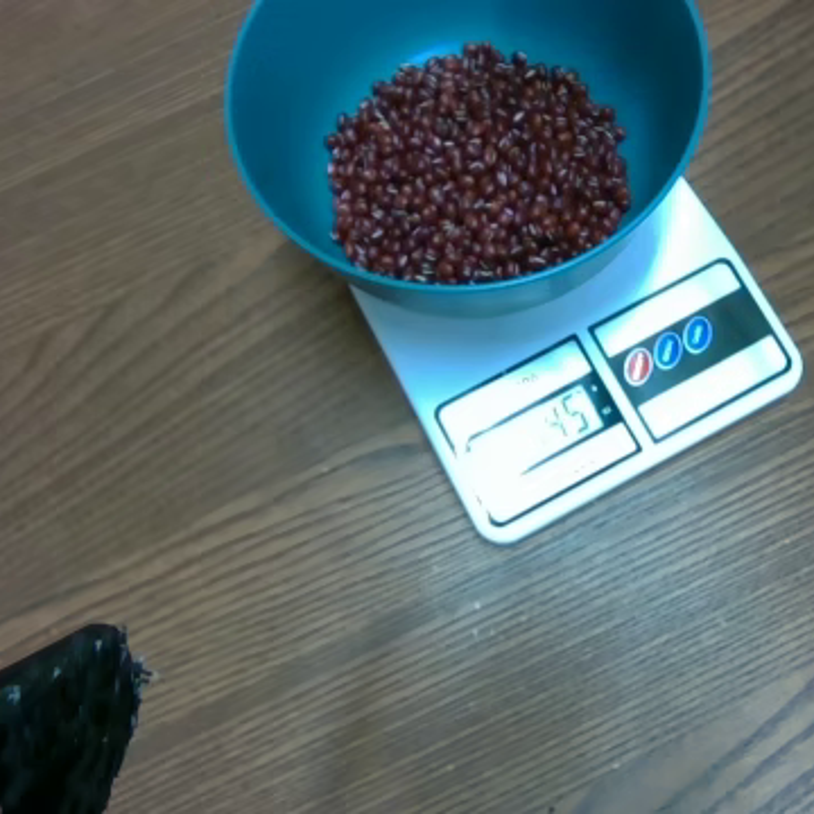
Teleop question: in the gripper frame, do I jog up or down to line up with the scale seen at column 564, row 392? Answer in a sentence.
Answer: For pointing at the scale seen at column 564, row 392, the required vertical shift in the gripper frame is down.
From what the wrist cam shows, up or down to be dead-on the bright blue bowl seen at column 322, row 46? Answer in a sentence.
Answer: In my own camera frame, to point at the bright blue bowl I have to go up.
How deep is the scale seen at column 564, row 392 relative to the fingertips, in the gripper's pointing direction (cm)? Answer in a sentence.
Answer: The fingertips would come level with the scale after a forward move of 20.5 cm.
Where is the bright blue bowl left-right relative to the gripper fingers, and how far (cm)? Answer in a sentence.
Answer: Measured sideways from the fingers, the position of the bright blue bowl is 6.9 cm to the left.
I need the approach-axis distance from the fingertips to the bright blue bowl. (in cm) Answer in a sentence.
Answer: The along-axis distance from the fingertips to the bright blue bowl works out to 25.8 cm.
